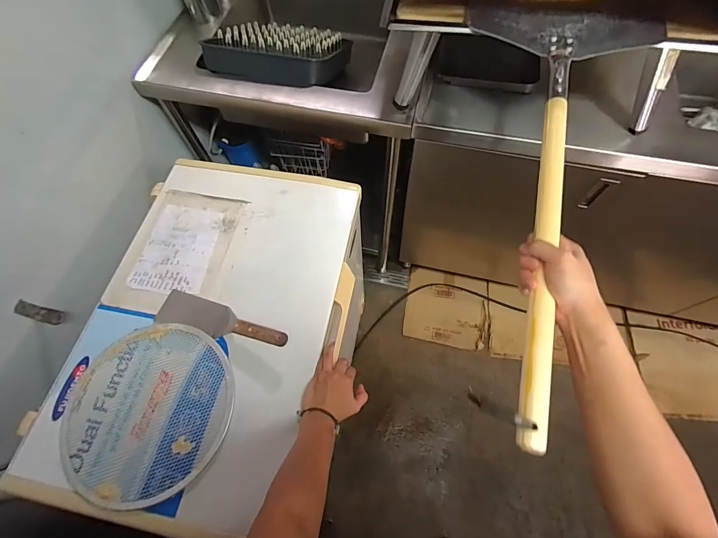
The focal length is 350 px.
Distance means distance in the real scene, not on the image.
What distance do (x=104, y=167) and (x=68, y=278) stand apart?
263 mm

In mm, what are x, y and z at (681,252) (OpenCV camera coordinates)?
(1118, -58, 1202)

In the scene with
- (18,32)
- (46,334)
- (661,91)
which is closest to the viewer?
(18,32)

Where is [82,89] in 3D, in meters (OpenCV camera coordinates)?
(-0.572, -0.373, 0.718)

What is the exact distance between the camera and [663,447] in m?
0.32

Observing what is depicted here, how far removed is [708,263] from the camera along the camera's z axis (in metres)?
1.15

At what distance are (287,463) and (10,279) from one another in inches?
23.44

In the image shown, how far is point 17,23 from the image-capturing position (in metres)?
0.58

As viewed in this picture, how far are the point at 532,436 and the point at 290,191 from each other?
2.309 ft

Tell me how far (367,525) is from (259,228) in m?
1.11

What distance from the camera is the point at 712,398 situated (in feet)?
4.34

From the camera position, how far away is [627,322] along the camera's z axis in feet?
4.77

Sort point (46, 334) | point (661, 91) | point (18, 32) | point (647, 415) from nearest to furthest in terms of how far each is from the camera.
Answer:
point (647, 415)
point (18, 32)
point (661, 91)
point (46, 334)

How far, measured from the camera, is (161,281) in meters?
0.74

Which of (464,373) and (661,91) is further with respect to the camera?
(464,373)

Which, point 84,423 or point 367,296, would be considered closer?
point 84,423

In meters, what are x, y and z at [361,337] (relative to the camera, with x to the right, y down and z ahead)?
(0.010, 0.282, 1.431)

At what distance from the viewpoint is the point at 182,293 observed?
70.9cm

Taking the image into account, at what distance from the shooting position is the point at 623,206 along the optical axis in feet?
4.23

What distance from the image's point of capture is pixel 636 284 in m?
1.35

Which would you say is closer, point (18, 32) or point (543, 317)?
point (543, 317)

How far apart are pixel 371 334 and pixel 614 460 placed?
3.709 ft

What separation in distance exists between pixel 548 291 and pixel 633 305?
4.420 feet
